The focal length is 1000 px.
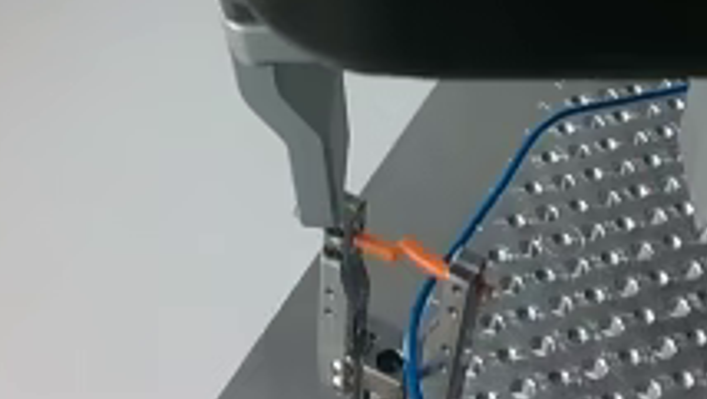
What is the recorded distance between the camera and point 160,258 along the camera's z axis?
39.1 centimetres

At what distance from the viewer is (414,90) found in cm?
45.6

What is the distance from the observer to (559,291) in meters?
0.378

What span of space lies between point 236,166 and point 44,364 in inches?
4.34

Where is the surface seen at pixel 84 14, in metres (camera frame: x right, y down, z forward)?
(-0.127, -0.088, 0.487)

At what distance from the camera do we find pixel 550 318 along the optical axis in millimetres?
370

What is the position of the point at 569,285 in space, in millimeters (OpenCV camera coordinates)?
(83, 33, 379)

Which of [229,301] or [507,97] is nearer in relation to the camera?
[229,301]

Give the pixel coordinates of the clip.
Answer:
(398, 298)

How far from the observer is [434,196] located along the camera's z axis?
16.04 inches

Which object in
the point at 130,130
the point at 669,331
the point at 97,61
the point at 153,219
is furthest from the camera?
the point at 97,61

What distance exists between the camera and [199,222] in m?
0.403

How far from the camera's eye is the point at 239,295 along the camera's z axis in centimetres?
37.9

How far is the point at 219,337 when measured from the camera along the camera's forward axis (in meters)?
0.367

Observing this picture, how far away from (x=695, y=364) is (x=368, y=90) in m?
0.188

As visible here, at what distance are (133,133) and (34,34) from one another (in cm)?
8.2

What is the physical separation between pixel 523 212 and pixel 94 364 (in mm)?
171

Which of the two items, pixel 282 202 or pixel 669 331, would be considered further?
pixel 282 202
